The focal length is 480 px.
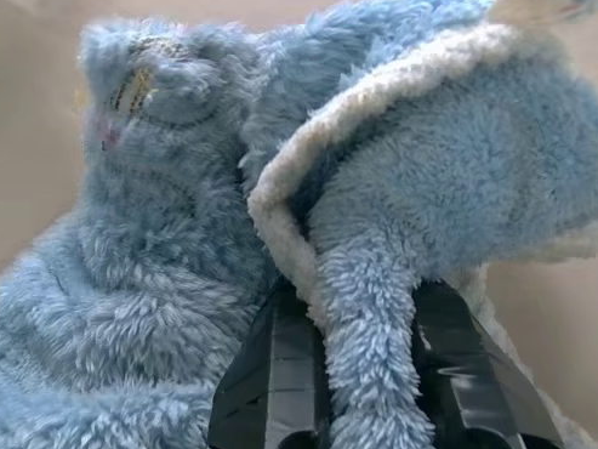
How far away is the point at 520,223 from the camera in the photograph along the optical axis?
3.06 inches

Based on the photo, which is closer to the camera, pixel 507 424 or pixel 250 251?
pixel 507 424

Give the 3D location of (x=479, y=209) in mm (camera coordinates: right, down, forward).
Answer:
(28, -2, 74)

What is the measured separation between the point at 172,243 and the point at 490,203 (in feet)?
0.185

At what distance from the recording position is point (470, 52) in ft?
0.232

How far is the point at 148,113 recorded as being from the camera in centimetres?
8.8

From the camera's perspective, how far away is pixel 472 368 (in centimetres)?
5.9

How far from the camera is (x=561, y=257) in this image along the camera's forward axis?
0.284 feet

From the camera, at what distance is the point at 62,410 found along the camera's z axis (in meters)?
0.073

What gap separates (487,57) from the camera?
0.071m

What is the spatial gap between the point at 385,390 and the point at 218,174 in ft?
0.167

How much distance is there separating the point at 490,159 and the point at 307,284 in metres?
0.034

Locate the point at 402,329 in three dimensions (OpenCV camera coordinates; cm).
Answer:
(1.4, 1.4, 6.3)

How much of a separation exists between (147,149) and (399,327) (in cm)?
5.7

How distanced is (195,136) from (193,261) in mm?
23

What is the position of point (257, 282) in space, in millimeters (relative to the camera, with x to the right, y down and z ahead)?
(-8, 11, 89)

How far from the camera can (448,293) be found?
0.073m

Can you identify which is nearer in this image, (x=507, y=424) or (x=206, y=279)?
(x=507, y=424)

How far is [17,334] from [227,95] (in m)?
0.060

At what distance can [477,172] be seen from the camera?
73 millimetres
